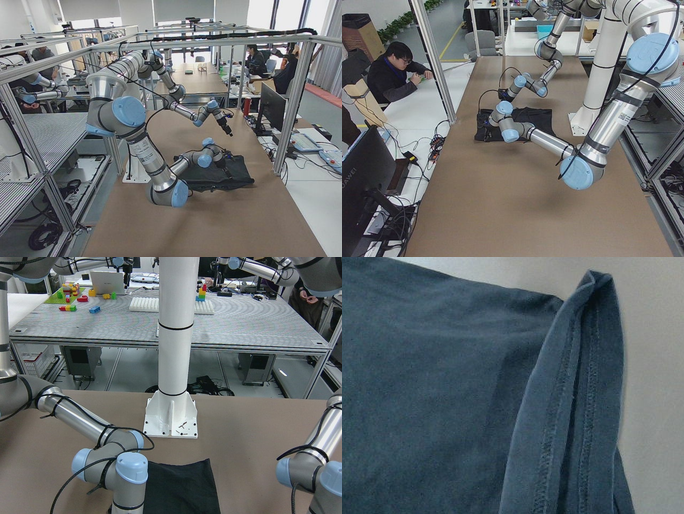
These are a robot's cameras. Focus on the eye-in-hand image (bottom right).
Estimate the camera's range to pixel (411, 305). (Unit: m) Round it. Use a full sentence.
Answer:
The depth of pixel (411, 305) is 0.26 meters.
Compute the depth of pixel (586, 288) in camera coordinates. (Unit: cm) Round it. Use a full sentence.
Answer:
Measured from the camera, pixel (586, 288) is 26 centimeters away.
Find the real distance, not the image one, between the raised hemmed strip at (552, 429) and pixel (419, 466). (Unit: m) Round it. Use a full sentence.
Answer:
The raised hemmed strip at (552, 429) and pixel (419, 466) sit about 0.08 meters from each other.
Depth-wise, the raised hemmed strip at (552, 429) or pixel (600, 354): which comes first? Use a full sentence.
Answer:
When the raised hemmed strip at (552, 429) and pixel (600, 354) are compared by distance to the camera, the closer is the raised hemmed strip at (552, 429).
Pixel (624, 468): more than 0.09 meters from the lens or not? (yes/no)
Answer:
Yes.
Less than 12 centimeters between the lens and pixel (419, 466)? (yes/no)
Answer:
No.
